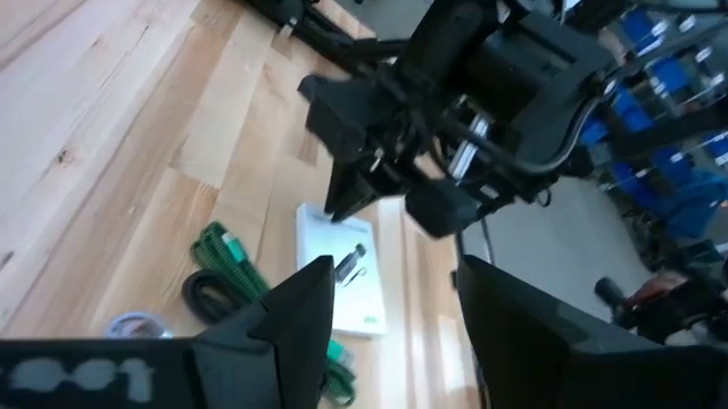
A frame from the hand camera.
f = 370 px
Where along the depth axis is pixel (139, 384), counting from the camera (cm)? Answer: 3.5 cm.
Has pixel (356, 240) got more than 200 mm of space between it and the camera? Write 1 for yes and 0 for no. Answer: 1
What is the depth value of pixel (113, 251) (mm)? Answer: 236 mm.
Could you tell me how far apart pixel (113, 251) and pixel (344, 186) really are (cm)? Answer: 17.9 cm.
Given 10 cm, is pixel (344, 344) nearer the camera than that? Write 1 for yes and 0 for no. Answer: 0
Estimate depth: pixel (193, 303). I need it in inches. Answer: 9.4 in.
